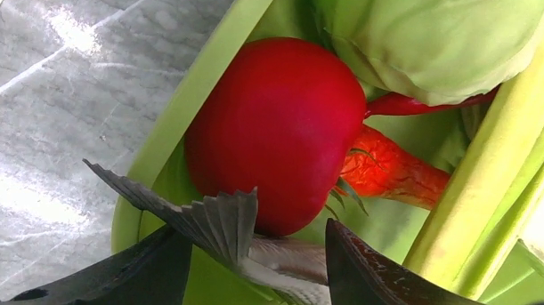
the lime-green tray near x=440, y=143 offset left or right of the fingertips (centimetres; use signs: + is right) = +11.1
the grey toy fish near x=280, y=262 distance from fingertips (centimetres) = 1.8
the lime-green tray near x=440, y=143 approach depth from the gripper tips (centimetres) = 9.3
